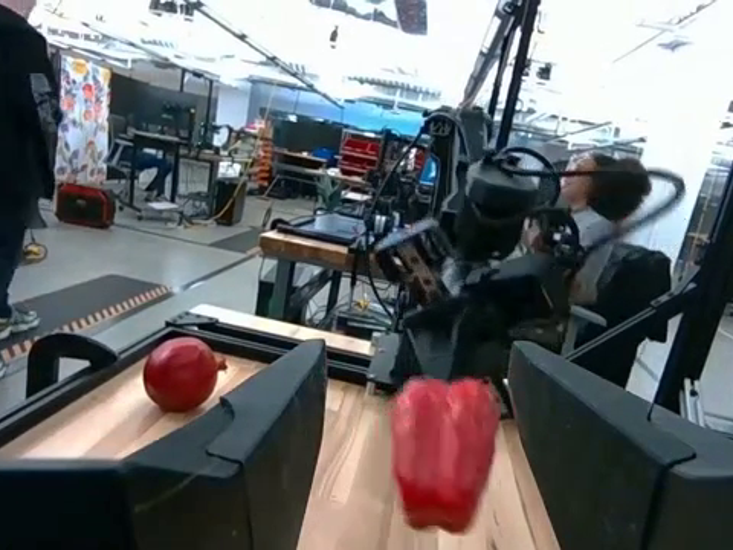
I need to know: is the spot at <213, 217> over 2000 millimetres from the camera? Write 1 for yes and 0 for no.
1
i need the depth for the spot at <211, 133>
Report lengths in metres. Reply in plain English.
In this image, the depth of the spot at <211, 133> is roughly 5.440 metres.
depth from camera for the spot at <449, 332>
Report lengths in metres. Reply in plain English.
The distance between the lens and the spot at <449, 332> is 0.379 metres.
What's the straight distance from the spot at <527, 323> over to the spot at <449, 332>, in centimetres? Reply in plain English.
distance from the spot at <527, 323> to the spot at <449, 332> is roughly 5.9 centimetres
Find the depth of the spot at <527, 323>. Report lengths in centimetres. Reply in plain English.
The spot at <527, 323> appears at a camera distance of 36.8 centimetres.
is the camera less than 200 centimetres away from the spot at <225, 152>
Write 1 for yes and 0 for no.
0
